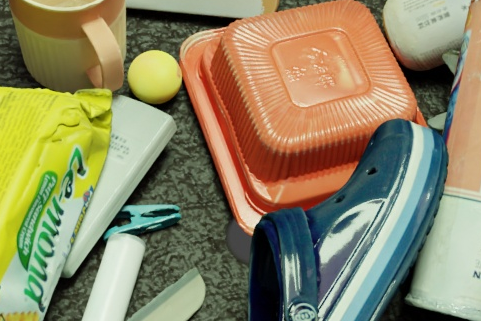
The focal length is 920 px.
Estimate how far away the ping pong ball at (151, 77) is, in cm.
69.0
